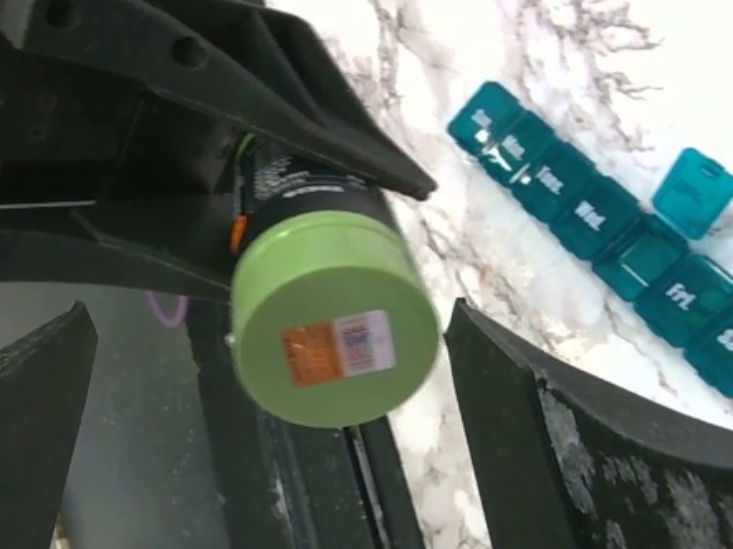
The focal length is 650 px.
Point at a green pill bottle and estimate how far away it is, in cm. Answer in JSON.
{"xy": [335, 328], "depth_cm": 14.8}
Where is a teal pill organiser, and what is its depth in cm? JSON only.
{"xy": [555, 179], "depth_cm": 33.8}
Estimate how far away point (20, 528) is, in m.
0.11
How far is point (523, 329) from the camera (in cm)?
36.0
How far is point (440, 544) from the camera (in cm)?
37.2
